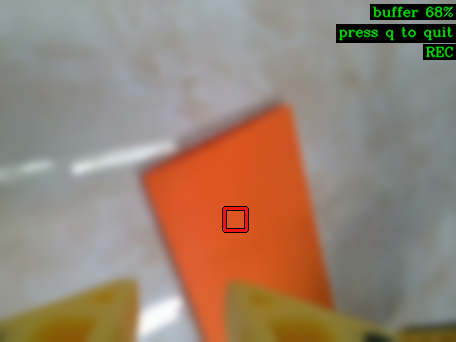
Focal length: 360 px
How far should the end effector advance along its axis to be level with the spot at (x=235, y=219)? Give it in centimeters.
8.0 centimetres.
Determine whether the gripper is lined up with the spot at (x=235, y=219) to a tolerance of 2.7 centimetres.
No.
